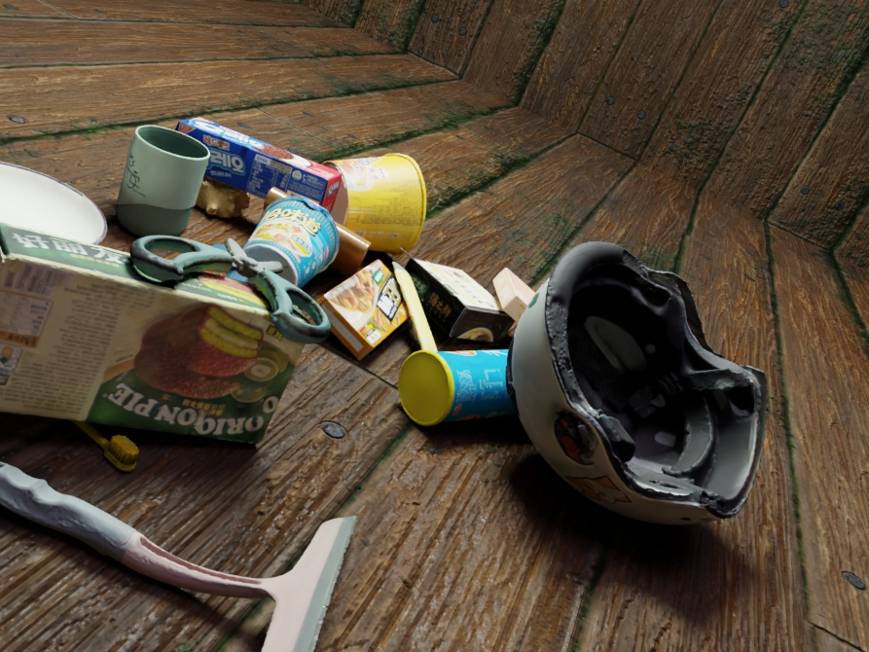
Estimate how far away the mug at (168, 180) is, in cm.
99.2
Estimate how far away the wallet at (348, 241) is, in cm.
105.9
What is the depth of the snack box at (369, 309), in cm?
97.7
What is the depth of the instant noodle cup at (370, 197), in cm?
116.4
